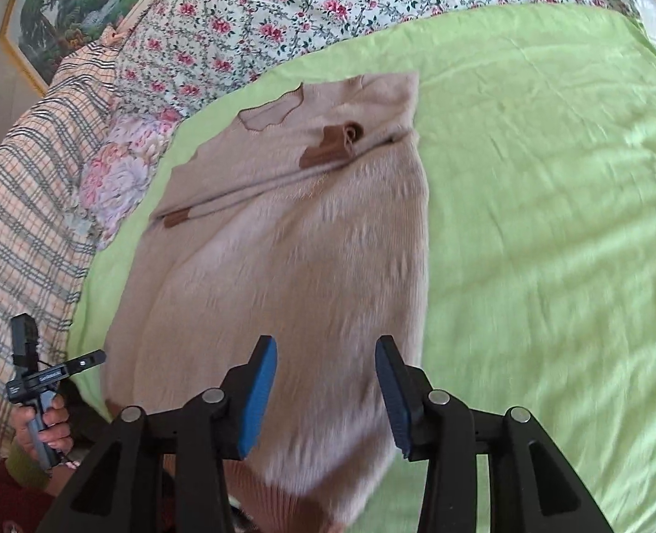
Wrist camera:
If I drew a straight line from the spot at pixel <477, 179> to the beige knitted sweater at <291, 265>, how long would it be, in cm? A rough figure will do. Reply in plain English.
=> ~16 cm
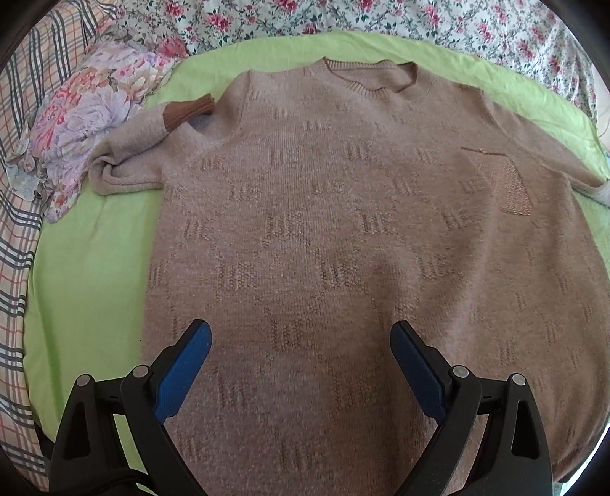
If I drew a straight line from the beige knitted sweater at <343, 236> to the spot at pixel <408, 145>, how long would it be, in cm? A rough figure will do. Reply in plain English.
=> ~12 cm
